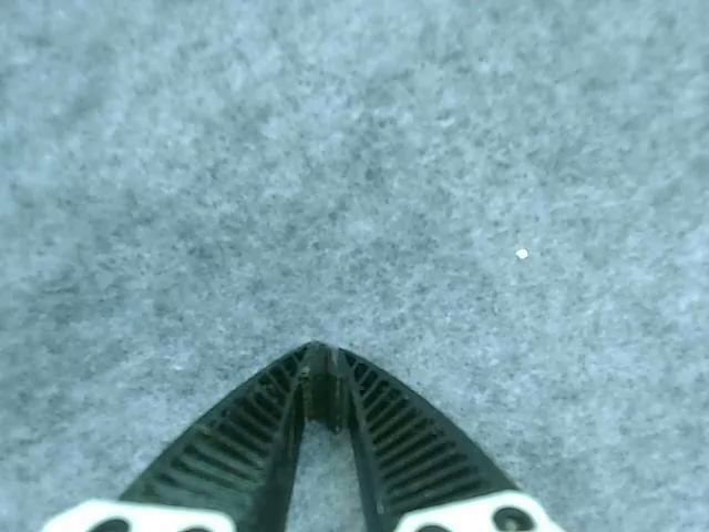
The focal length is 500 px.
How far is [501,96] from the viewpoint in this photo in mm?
110

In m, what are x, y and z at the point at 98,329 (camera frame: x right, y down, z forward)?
(-0.064, 0.015, 0.119)

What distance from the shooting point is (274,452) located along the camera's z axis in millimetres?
89

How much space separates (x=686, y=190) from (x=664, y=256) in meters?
0.02

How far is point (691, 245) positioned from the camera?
0.384ft

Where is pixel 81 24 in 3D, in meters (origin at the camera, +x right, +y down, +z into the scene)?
(-0.063, -0.053, 0.111)

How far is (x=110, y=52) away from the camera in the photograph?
0.364 ft

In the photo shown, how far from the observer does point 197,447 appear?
0.09m

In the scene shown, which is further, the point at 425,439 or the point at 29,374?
the point at 29,374

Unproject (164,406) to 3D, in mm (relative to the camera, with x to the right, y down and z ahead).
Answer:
(-49, 34, 122)

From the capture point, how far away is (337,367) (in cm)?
11.3

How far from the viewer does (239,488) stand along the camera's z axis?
0.08m

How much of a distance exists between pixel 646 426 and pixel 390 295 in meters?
0.07

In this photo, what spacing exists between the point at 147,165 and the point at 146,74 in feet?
0.07

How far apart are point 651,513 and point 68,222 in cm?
15.5

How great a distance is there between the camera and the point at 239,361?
0.12m

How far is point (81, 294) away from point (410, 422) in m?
0.08

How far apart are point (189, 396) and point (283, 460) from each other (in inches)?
1.61

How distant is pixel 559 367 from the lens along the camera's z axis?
11.9 cm

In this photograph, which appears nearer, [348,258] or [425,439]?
[425,439]
